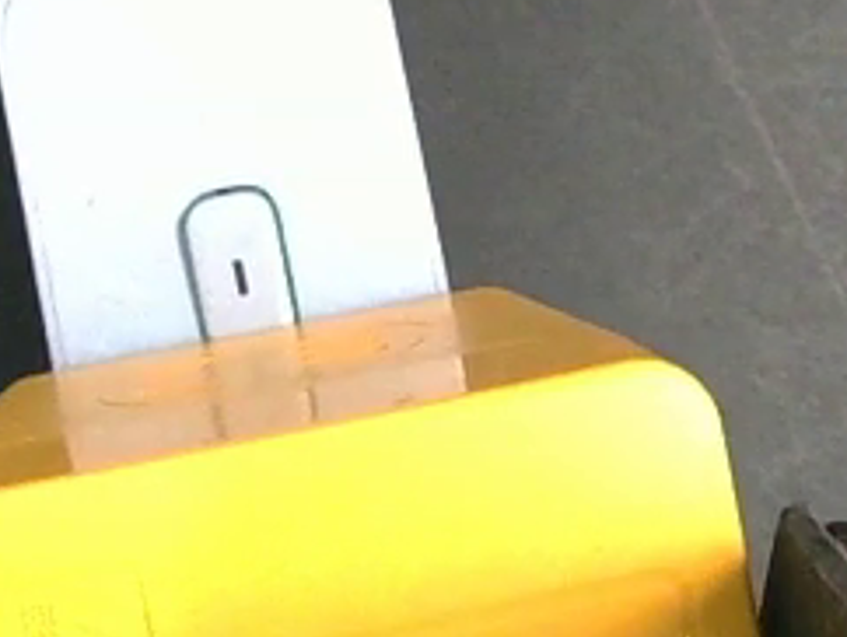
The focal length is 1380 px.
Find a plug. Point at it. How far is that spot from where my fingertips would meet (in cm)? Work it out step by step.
Where the fingertips would meet: at (323, 597), depth ≈ 9.6 cm
Plug: at (222, 180), depth ≈ 14.5 cm
Forward = object depth - fingertip depth = 14.5 - 9.6 = 4.9 cm
Right of the fingertips ≈ -1.0 cm
Down from the fingertips ≈ -2.7 cm
Distance = sqrt(forward^2 + right^2 + down^2) = sqrt(4.9^2 + (-1.0)^2 + (-2.7)^2) = 5.7 cm
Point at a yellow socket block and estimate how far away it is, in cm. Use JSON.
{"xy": [330, 635], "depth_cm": 8.7}
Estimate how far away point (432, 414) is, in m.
0.089
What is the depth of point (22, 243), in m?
0.173
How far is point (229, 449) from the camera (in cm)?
8.9
